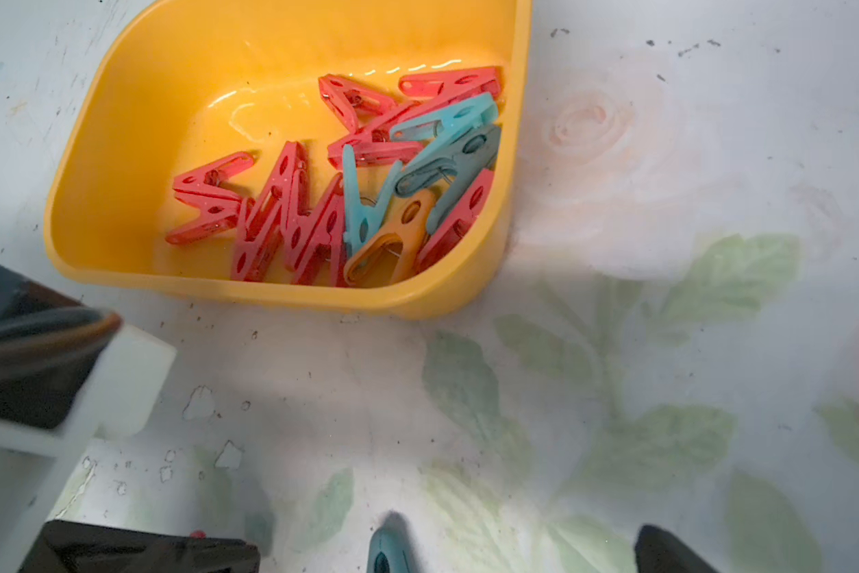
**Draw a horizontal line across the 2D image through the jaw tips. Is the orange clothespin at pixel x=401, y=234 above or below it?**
Above.

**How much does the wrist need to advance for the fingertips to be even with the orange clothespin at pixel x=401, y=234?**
Approx. 151 millimeters.

